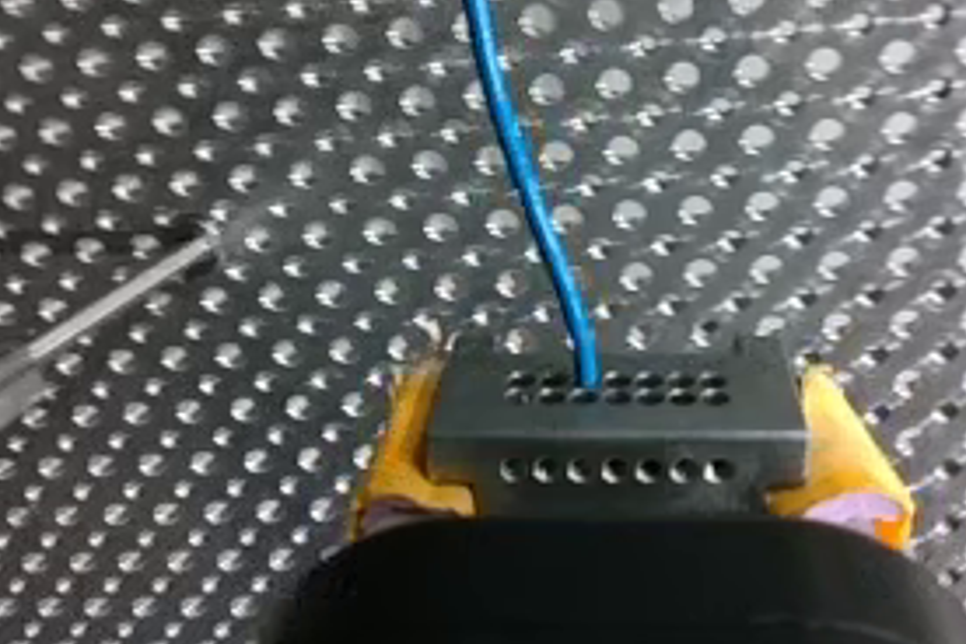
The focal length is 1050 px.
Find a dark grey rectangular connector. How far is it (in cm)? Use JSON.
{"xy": [670, 442], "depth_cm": 11.3}
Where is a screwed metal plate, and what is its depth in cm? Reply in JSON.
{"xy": [922, 54], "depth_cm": 29.2}
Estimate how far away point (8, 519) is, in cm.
39.3
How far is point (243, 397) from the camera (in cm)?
36.1
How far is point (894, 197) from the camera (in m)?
0.307
